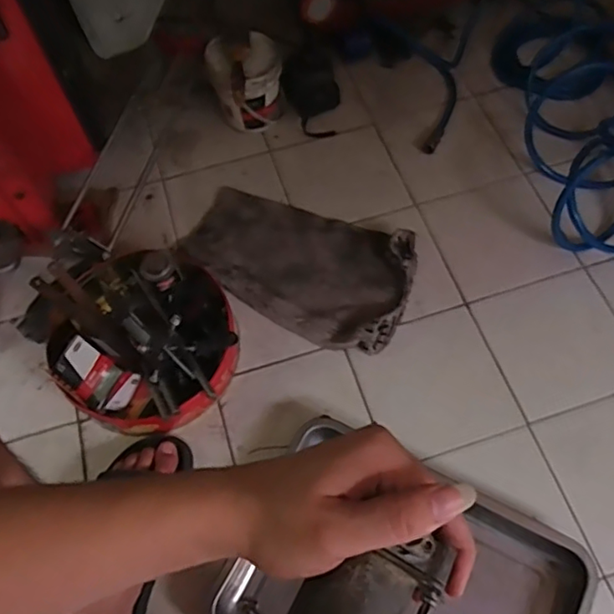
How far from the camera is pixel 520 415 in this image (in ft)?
2.65

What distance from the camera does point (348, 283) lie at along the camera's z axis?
91.4 cm

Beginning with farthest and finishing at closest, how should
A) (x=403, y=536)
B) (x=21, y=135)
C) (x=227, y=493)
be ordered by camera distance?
(x=21, y=135) → (x=227, y=493) → (x=403, y=536)

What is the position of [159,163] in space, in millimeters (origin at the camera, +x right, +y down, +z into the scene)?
(-261, -253, 1038)

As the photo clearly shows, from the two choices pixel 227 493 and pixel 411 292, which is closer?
pixel 227 493

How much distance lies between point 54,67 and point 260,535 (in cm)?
78.4

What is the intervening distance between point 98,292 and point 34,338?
115 mm

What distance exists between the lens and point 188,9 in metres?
1.10

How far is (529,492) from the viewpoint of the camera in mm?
757

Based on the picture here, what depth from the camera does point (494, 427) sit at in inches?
31.80

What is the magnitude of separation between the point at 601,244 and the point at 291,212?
1.620 feet

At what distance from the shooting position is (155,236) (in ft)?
3.25

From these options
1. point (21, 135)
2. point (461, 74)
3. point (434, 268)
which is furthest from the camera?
point (461, 74)

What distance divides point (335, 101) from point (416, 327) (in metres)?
0.46

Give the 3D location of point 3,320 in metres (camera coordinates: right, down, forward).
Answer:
(-0.477, 0.022, 0.924)

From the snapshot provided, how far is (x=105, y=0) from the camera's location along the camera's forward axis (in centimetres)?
86.8

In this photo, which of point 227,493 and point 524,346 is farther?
point 524,346

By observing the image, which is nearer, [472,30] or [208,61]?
[208,61]

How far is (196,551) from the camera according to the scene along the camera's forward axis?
11.16 inches

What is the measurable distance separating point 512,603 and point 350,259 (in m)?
0.52

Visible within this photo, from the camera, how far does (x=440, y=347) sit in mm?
864

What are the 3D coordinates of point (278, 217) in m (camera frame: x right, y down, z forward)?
(-0.048, -0.148, 0.968)

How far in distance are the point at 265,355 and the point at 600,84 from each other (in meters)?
0.80
